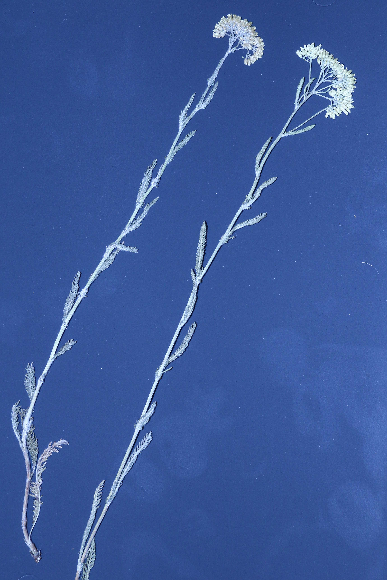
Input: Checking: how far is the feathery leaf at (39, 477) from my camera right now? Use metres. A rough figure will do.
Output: 0.26 m.
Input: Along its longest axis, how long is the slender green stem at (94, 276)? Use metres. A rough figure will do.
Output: 0.26 m.
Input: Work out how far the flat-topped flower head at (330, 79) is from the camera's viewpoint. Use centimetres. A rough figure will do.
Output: 26 cm.
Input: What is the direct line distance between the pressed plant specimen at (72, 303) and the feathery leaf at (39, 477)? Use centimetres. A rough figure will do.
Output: 9 cm.
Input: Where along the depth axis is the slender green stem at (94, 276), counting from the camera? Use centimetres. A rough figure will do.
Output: 26 cm.
